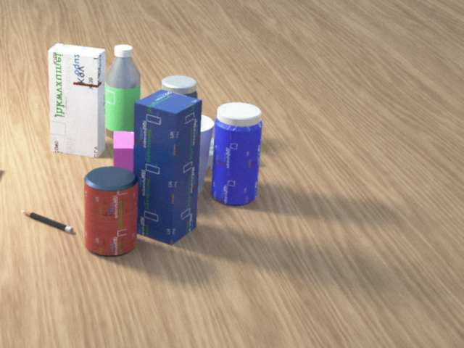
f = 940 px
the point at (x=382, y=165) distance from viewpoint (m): 1.66
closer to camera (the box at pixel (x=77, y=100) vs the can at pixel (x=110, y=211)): can
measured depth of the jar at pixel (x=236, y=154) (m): 1.44
